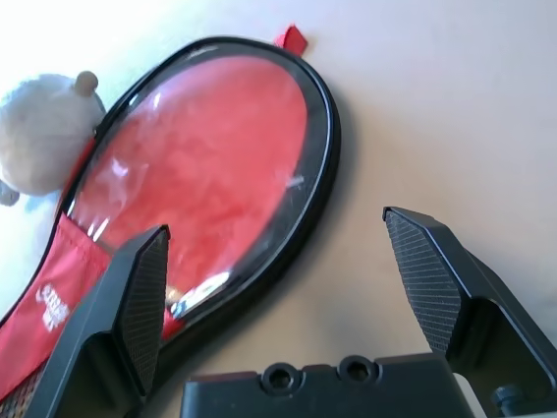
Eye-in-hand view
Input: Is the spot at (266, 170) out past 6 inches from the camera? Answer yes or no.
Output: Yes.
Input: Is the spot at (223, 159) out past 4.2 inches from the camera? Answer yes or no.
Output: Yes.
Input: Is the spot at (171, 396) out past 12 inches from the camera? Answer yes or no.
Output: No.
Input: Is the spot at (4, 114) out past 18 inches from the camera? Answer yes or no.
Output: No.
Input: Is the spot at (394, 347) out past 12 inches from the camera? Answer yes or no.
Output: No.
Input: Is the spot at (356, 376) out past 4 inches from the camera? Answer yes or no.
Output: No.
